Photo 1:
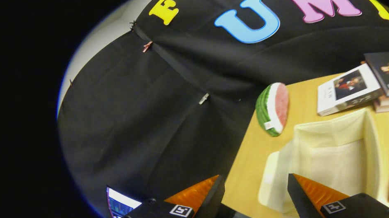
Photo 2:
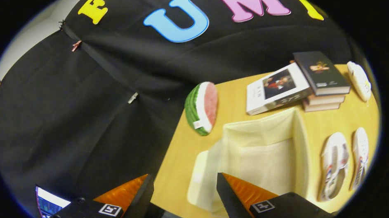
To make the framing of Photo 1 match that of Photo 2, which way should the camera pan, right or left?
right
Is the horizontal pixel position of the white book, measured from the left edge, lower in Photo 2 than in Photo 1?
yes
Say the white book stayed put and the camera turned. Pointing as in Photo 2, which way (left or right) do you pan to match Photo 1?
left
